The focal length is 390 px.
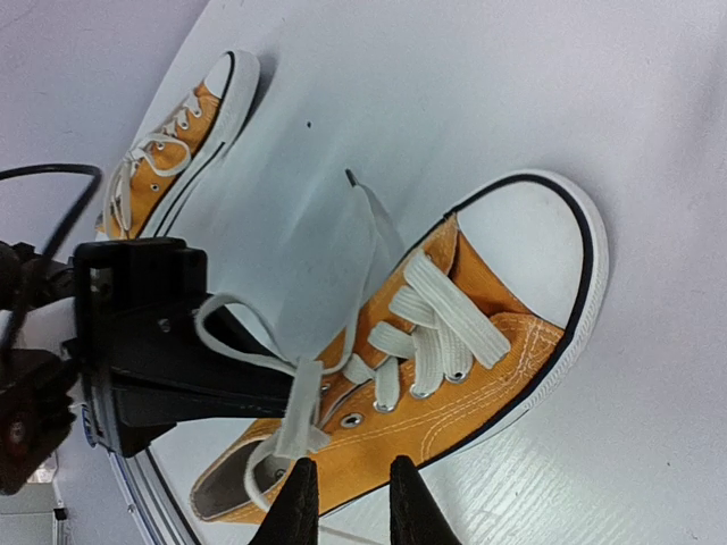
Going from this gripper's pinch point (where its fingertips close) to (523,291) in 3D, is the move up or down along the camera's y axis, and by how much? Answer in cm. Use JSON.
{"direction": "up", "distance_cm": 4.5}

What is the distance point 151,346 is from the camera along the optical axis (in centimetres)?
13.7

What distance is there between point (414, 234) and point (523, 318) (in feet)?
0.312

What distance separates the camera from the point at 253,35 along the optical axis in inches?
14.90

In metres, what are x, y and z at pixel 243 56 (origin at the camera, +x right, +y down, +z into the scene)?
(-0.101, -0.196, 0.308)

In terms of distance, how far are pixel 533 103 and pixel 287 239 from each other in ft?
0.601

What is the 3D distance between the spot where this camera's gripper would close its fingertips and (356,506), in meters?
0.141

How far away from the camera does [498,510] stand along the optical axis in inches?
6.19

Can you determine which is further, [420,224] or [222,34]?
[222,34]

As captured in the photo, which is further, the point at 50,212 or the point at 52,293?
the point at 50,212

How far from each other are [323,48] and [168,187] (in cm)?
19.9

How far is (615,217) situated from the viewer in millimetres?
150

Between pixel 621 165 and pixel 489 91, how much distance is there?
0.087 meters

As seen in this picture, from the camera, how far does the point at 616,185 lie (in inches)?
5.97

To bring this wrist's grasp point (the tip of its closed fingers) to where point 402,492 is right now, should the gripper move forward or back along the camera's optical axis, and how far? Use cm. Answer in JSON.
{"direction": "back", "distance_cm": 2.0}

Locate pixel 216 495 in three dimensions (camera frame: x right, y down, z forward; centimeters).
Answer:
(-7.7, 12.3, 18.3)

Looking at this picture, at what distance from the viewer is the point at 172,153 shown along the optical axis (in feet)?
1.067

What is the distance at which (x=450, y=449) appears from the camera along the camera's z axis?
0.498 ft

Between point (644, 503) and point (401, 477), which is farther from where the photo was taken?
point (644, 503)

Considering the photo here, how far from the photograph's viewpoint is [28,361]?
98 millimetres

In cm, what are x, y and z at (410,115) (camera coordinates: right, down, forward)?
(3.5, -9.8, 22.9)

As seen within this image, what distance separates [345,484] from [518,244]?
132 mm

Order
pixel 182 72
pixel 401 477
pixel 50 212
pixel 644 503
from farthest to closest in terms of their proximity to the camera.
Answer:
pixel 50 212, pixel 182 72, pixel 644 503, pixel 401 477

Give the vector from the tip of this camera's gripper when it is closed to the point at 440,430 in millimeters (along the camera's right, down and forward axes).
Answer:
(33, 14, 56)

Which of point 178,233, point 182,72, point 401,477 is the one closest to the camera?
point 401,477

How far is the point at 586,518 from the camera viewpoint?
13.1 cm

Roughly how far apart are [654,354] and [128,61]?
0.725m
